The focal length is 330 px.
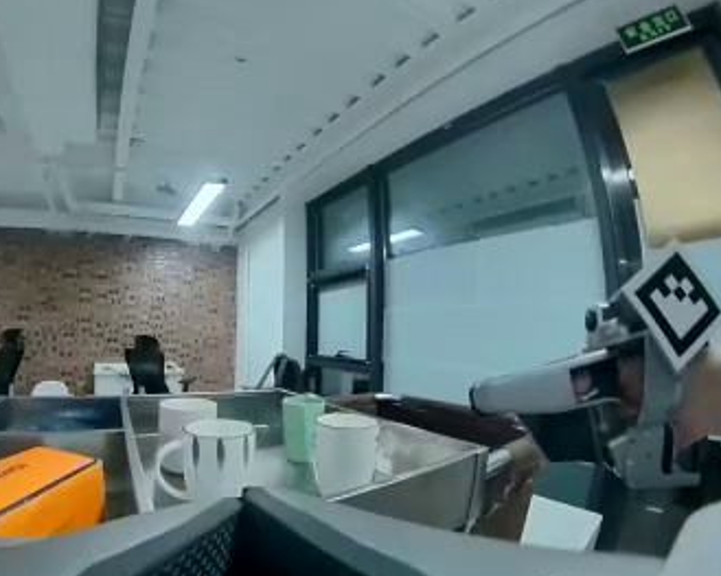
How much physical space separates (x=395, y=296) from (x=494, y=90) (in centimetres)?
165.5

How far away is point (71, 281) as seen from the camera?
9.350 ft

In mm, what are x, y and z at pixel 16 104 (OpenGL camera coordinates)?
(-1956, 1291, -1215)

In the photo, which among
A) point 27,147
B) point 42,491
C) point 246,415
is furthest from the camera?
point 27,147

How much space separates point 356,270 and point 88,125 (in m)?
2.420

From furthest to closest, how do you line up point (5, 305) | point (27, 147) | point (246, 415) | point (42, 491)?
1. point (5, 305)
2. point (27, 147)
3. point (246, 415)
4. point (42, 491)

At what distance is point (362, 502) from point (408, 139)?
2889 millimetres

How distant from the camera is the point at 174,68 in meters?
1.789

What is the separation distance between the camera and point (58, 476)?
14.7 centimetres

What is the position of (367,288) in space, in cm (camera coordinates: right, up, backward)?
(5.8, 0.1, -294.9)

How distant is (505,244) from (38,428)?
7.937 ft

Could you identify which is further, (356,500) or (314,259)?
(314,259)

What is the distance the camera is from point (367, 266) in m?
2.971

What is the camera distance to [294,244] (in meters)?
3.566

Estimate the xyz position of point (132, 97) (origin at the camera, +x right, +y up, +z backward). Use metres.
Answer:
(-1.353, 1.323, -1.689)

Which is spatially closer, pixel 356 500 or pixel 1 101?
pixel 356 500

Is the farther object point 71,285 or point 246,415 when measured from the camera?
point 71,285

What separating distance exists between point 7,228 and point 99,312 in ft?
5.103

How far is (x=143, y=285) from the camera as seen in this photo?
3466 millimetres

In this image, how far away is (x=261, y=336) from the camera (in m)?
3.642

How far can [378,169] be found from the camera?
3069 mm

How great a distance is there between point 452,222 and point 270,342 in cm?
216.9

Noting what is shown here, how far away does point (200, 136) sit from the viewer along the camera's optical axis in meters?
2.605
